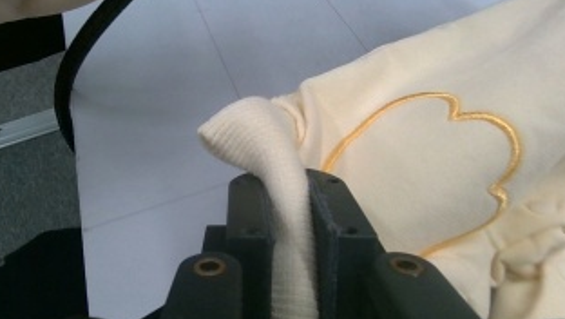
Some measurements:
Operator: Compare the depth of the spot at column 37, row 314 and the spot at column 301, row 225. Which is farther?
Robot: the spot at column 37, row 314
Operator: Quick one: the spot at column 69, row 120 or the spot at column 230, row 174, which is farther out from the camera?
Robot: the spot at column 69, row 120
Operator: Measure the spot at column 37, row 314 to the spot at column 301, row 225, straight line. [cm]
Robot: around 22.8 cm
